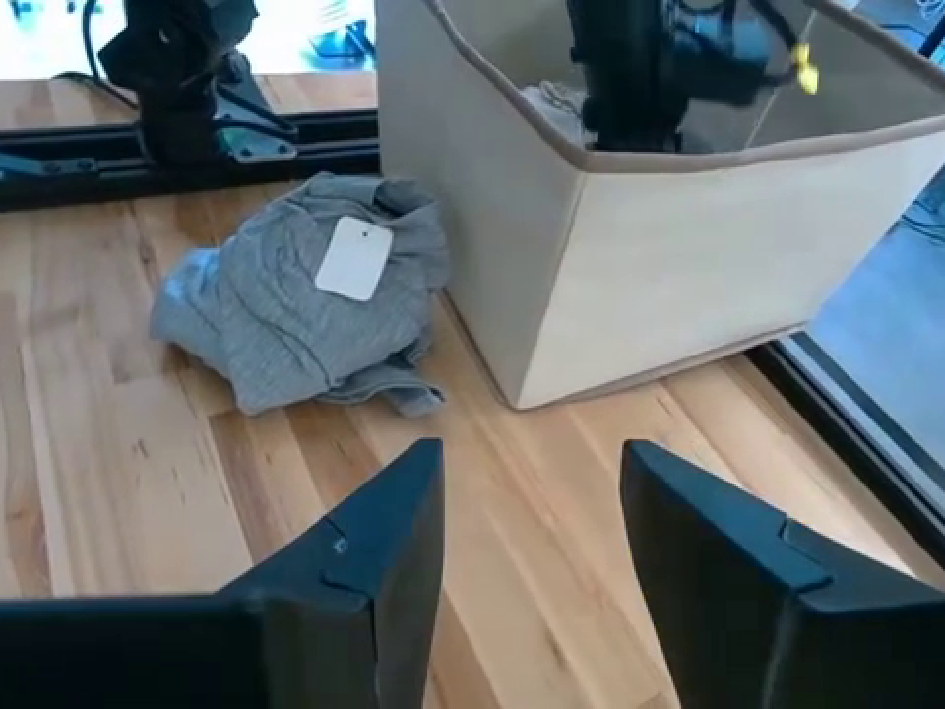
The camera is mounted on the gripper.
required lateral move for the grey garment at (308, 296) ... Left.
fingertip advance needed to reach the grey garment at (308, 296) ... 26.2 centimetres.
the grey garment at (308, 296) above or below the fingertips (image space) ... Above.
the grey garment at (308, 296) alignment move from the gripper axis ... 11.5 centimetres left / 4.3 centimetres down.
